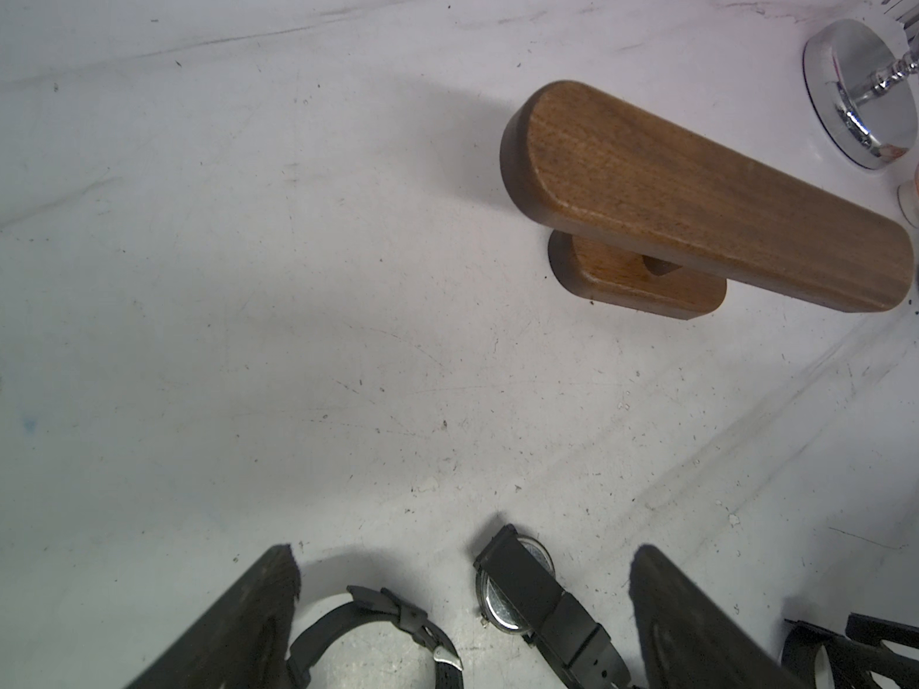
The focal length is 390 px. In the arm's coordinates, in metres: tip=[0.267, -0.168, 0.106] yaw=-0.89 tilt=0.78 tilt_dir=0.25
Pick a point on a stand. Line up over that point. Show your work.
Stand: pixel (706, 195)
Going straight down, the gripper lands at: (378, 506)
Error right in the picture: about 0.113 m
Error up in the picture: about 0.119 m
Picture right, in the arm's axes = (cos(yaw), sin(yaw)) = (cos(-0.89), sin(-0.89)) = (0.629, -0.777)
Picture up, in the arm's axes = (-sin(yaw), cos(yaw)) = (0.777, 0.629)
Move = error right * picture right + error up * picture up = 0.113 * (0.629, -0.777) + 0.119 * (0.777, 0.629) = (0.164, -0.013) m
Goal = tip + move = (0.267, -0.168) + (0.164, -0.013) = (0.431, -0.181) m
Length of the move = sqrt(0.164^2 + (-0.013)^2) = 0.165 m
Lined up before moving (within 0.02 m)? 0.165 >= 0.02, so no
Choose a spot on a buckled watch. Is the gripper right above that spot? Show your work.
Buckled watch: pixel (390, 619)
Going straight down, the gripper lands at: (378, 506)
Error right in the picture: about 0.002 m
Error up in the picture: about -0.036 m
Picture right, in the arm's axes = (cos(yaw), sin(yaw)) = (cos(-0.89), sin(-0.89)) = (0.629, -0.777)
Picture up, in the arm's axes = (-sin(yaw), cos(yaw)) = (0.777, 0.629)
Move = error right * picture right + error up * picture up = 0.002 * (0.629, -0.777) + (-0.036) * (0.777, 0.629) = (-0.027, -0.024) m
Goal = tip + move = (0.267, -0.168) + (-0.027, -0.024) = (0.240, -0.192) m
Length of the move = sqrt((-0.027)^2 + (-0.024)^2) = 0.036 m
Lined up (within 0.02 m)? 0.036 >= 0.02, so no
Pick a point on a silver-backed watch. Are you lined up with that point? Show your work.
Silver-backed watch: pixel (518, 590)
Going straight down, the gripper lands at: (378, 506)
Error right in the picture: about 0.060 m
Error up in the picture: about -0.034 m
Picture right, in the arm's axes = (cos(yaw), sin(yaw)) = (cos(-0.89), sin(-0.89)) = (0.629, -0.777)
Picture up, in the arm's axes = (-sin(yaw), cos(yaw)) = (0.777, 0.629)
Move = error right * picture right + error up * picture up = 0.060 * (0.629, -0.777) + (-0.034) * (0.777, 0.629) = (0.011, -0.068) m
Goal = tip + move = (0.267, -0.168) + (0.011, -0.068) = (0.278, -0.236) m
Length of the move = sqrt(0.011^2 + (-0.068)^2) = 0.069 m
Lined up (within 0.02 m)? 0.069 >= 0.02, so no
